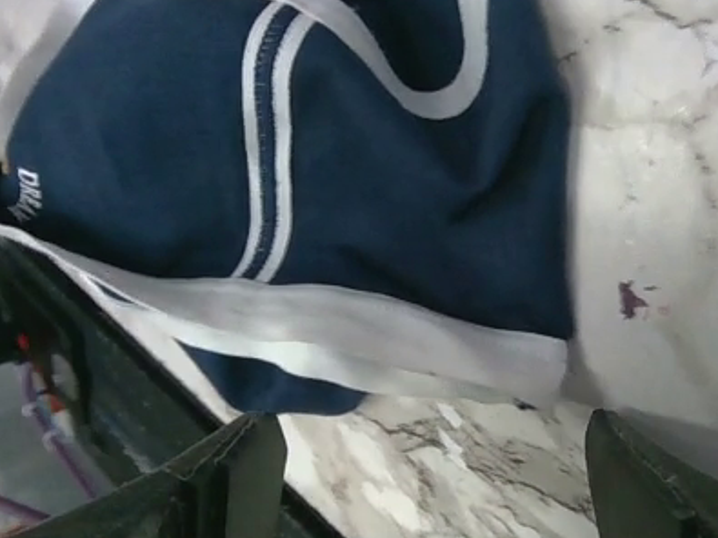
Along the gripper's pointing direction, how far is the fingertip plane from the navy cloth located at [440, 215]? 2.3 cm or so.
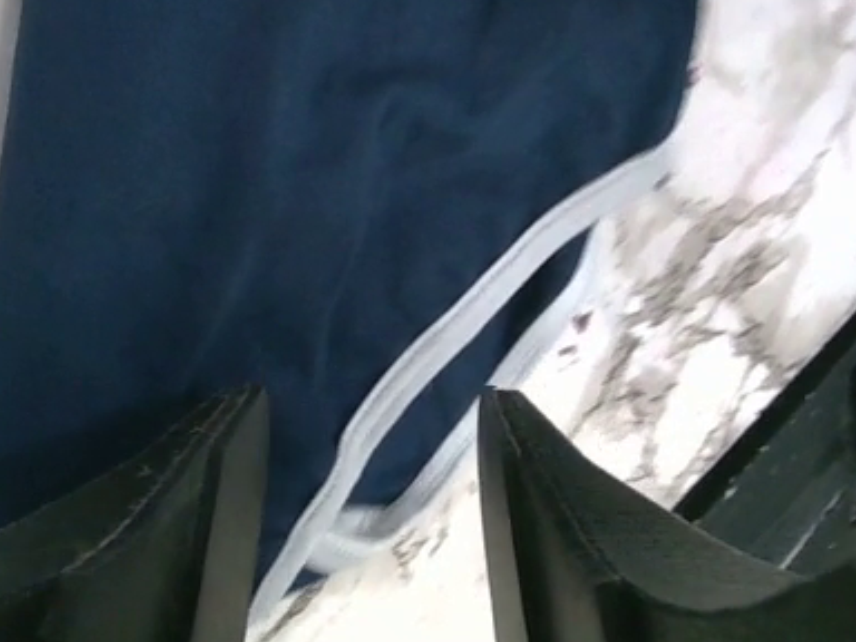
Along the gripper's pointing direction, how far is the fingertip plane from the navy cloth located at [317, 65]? 5.4 cm or so.
